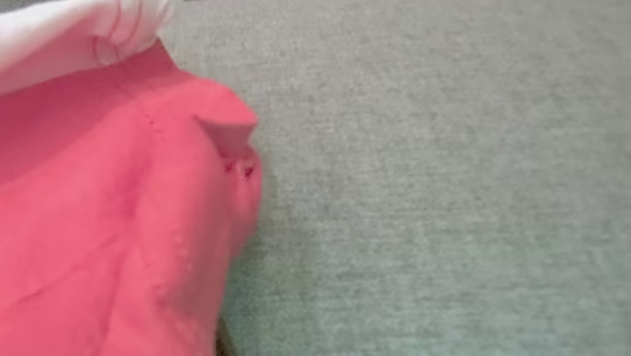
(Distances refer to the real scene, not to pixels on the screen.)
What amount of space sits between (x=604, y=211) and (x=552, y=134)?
0.021 meters

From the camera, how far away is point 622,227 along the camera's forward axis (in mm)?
115

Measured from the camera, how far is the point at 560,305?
100 millimetres

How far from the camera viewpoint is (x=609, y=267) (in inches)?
4.24

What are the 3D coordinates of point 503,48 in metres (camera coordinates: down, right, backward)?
(-0.029, 0.042, -0.154)

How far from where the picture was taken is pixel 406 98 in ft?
0.459

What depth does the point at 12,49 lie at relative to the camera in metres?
0.118

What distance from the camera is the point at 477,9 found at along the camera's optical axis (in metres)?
0.167

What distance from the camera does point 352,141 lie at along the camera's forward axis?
0.129 meters

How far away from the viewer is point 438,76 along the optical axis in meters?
0.146

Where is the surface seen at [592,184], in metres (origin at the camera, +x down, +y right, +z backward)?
(0.002, 0.049, -0.122)

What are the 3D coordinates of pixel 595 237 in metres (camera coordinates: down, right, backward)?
(0.011, 0.046, -0.112)

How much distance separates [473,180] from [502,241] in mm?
15

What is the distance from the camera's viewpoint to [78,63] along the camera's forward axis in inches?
5.21

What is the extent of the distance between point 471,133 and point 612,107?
0.098 ft

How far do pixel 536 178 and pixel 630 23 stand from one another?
2.49 inches

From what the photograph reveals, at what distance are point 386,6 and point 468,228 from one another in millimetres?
78
